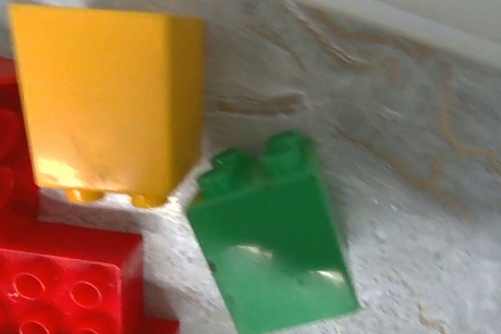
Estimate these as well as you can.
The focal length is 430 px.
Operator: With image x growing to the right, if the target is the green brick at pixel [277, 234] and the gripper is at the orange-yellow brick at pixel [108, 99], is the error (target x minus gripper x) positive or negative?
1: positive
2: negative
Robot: 1
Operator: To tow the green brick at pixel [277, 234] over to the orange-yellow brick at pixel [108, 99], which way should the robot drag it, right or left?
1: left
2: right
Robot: 1
